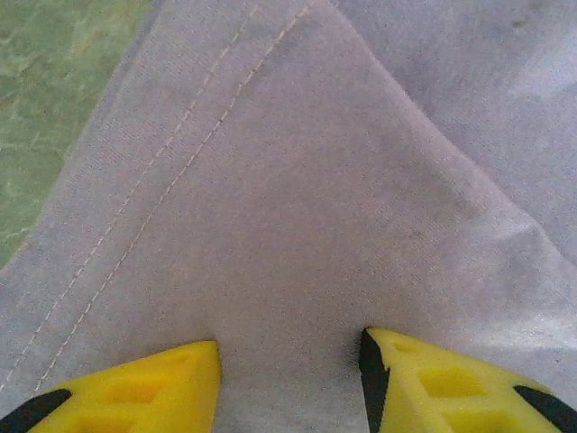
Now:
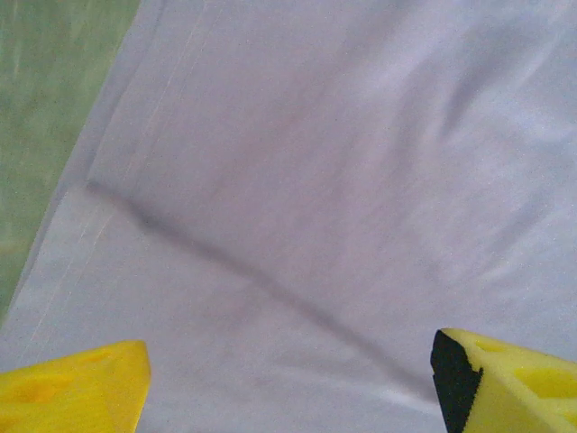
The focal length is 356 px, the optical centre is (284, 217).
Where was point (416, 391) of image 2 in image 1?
out of view
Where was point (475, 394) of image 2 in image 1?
on the gripper
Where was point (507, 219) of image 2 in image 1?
out of view
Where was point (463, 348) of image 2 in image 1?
on the gripper
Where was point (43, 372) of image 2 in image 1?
on the gripper
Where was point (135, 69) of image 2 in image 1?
[93, 230]
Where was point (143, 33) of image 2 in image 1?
[109, 170]
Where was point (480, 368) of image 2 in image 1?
on the gripper
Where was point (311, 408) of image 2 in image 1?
out of view
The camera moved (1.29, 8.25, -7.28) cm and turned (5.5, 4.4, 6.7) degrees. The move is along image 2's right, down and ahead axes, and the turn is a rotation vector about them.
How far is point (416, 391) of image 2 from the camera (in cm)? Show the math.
In image 1: out of view, so can't triangulate
Depth by eye ≈ 18.7 cm
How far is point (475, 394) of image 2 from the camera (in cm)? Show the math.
In image 1: it moves with the camera, so can't triangulate
Depth by eye ≈ 7.3 cm
